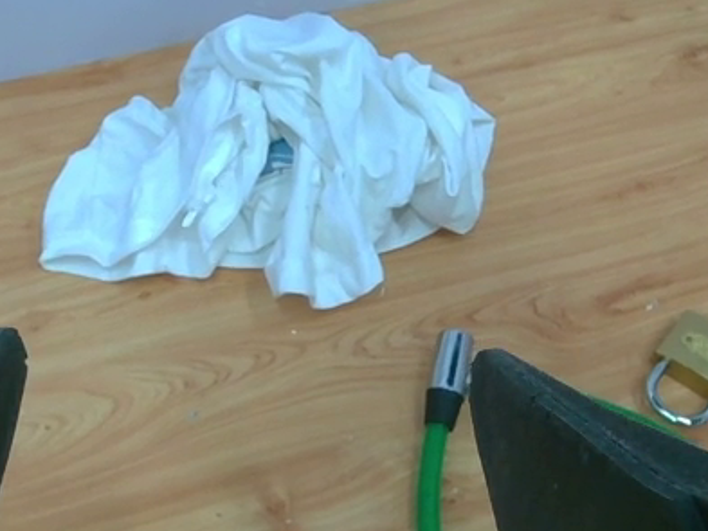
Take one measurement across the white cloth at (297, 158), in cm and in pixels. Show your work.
Actual span ≈ 27.8 cm
Endpoints: (100, 132), (481, 183)
Apparent span = sqrt((481 - 100)^2 + (183 - 132)^2) = 384 px
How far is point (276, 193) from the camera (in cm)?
50.6
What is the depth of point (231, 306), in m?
0.51
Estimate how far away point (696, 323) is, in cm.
45.2
